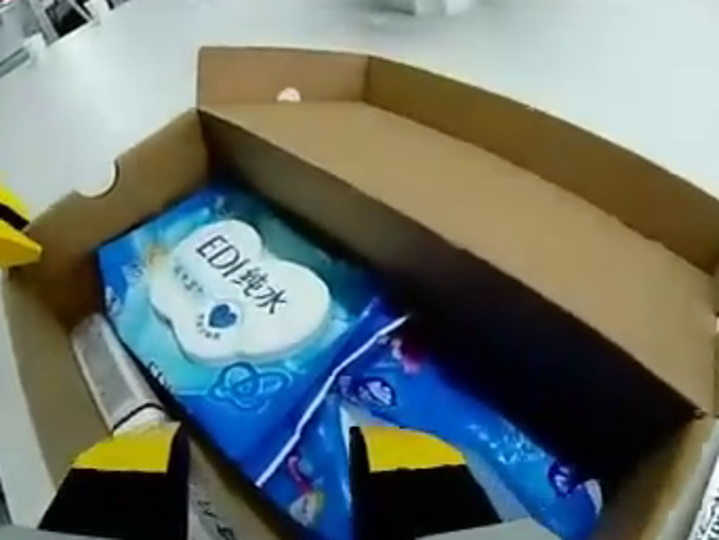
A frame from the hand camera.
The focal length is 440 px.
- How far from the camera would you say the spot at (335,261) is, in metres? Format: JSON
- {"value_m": 0.212}
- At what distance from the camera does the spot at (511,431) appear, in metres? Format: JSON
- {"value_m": 0.152}
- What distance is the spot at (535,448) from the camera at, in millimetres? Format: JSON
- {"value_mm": 146}
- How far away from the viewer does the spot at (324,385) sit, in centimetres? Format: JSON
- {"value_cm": 16.4}
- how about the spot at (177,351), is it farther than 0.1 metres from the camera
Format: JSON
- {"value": true}
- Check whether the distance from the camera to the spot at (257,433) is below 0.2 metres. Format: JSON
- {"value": true}
